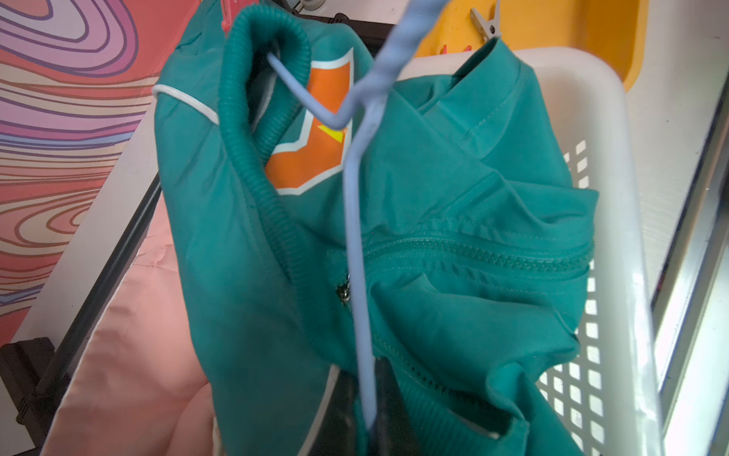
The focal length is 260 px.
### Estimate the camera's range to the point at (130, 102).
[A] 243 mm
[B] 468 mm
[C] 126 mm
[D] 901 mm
[B] 468 mm

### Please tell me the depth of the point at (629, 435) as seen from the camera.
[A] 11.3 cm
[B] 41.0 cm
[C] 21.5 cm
[A] 11.3 cm

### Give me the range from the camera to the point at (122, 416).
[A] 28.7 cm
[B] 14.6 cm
[B] 14.6 cm

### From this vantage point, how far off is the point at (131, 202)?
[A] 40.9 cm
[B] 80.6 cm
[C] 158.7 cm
[A] 40.9 cm

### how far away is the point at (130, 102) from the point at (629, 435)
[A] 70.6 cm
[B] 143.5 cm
[A] 70.6 cm

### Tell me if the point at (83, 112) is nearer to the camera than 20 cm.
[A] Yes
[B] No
[B] No

